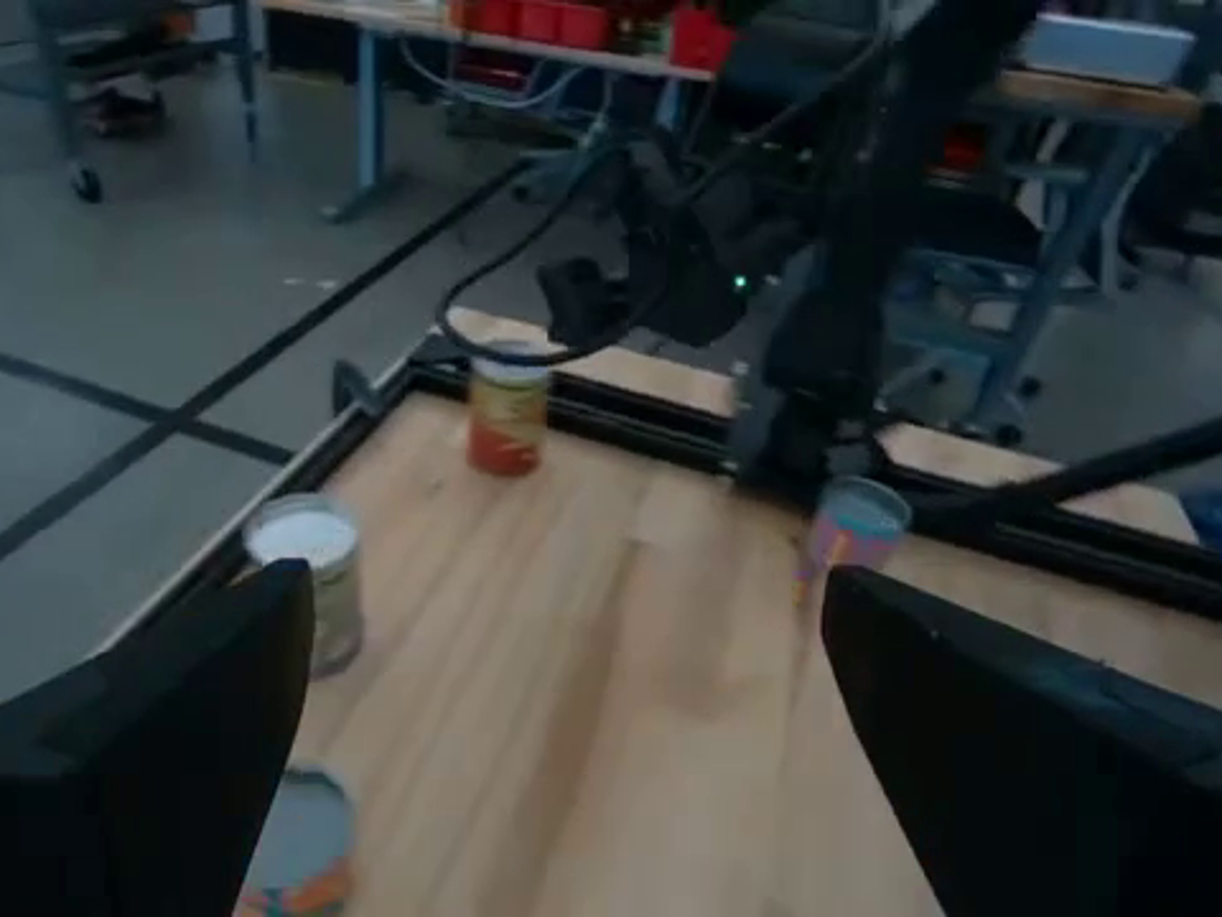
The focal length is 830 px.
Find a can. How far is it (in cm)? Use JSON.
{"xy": [299, 526], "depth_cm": 50.0}
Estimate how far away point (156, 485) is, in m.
2.003
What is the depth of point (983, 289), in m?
2.235
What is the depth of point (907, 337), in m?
2.267
